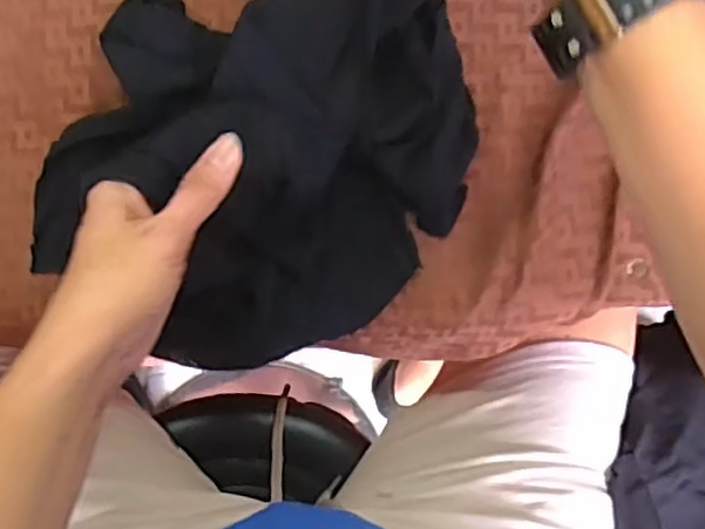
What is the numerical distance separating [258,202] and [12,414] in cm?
16.7

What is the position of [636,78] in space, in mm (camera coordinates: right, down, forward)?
(103, -69, 289)

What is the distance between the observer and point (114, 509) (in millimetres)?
478

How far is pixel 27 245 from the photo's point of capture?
39.9cm

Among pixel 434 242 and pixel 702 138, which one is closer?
pixel 702 138

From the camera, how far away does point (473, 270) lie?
0.447 metres

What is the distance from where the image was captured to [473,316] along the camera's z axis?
1.483 ft

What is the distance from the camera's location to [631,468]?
0.557 m

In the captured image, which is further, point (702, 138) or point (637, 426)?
point (637, 426)

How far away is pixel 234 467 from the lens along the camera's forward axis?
2.017 feet

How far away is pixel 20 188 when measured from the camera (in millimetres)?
402

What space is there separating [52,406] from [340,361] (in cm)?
79.3

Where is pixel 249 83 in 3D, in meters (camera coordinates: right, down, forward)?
(-0.056, -0.096, 0.389)

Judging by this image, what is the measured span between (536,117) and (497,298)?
4.41 inches

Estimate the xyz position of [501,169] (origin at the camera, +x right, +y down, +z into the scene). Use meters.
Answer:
(0.087, -0.057, 0.458)

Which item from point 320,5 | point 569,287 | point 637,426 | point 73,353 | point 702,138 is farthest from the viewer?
point 637,426

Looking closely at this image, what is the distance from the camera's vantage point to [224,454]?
2.041 feet

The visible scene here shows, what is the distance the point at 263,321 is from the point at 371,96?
0.143 m

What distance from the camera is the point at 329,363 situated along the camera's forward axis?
109.6 cm

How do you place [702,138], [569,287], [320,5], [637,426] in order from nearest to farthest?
[702,138], [320,5], [569,287], [637,426]

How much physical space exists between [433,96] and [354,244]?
95mm

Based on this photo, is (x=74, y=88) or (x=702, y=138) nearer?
(x=702, y=138)

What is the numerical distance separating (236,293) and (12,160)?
0.497 ft
